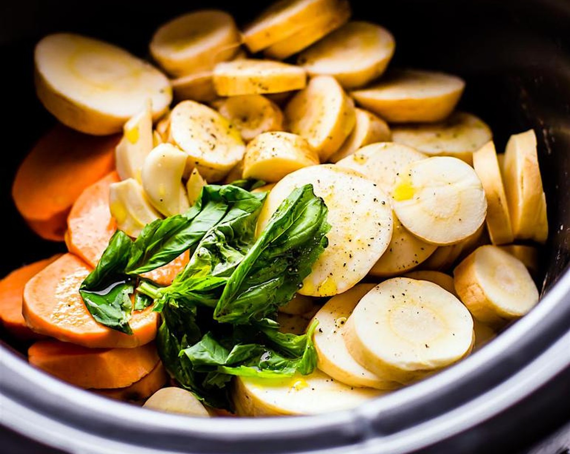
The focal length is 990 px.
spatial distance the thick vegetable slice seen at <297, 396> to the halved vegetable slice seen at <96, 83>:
16.4 cm
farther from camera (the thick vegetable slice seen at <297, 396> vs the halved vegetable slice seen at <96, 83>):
the halved vegetable slice
